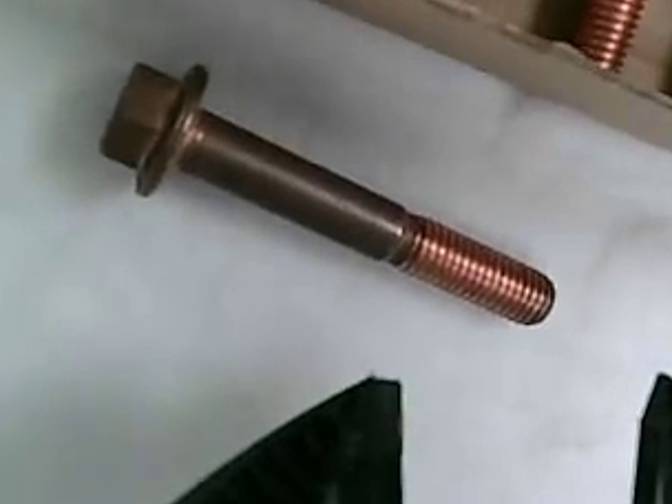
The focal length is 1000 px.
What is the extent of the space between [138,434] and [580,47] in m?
0.10

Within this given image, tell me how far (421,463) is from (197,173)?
6.5 cm

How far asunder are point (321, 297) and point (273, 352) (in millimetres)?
12

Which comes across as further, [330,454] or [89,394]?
[89,394]

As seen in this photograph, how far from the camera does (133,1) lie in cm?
15.9

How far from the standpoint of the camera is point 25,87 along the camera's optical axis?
0.16 metres

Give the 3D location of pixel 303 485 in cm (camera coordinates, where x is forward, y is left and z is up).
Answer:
(11.4, 0.4, -2.7)

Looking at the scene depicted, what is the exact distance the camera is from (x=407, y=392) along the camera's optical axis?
174 mm

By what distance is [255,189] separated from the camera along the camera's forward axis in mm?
154

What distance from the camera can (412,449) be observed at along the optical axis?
0.18 m

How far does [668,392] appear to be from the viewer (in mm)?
125

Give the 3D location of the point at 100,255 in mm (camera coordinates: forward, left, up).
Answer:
(164, 37, -1)

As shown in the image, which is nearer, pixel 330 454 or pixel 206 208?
pixel 330 454

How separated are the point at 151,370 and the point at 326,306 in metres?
0.03

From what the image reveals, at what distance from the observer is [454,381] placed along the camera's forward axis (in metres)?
0.17

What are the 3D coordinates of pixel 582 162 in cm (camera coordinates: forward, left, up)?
(17.1, -4.3, 1.6)

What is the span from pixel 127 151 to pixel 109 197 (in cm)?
1.7

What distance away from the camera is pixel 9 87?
0.16 m

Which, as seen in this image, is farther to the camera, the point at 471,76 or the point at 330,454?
the point at 471,76

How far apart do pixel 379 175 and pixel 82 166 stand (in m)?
0.05

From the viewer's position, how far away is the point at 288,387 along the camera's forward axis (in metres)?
0.17
